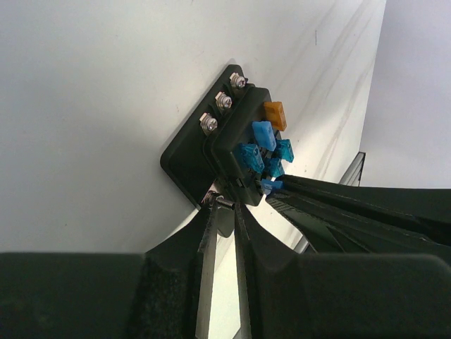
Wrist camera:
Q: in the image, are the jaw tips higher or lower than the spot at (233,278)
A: Higher.
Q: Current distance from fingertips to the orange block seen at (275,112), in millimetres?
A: 58 mm.
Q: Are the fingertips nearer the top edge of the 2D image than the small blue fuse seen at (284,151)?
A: No.
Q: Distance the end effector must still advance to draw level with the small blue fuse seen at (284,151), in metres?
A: 0.029 m.
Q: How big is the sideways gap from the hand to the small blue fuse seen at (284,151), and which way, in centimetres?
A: Right 4.0 cm.
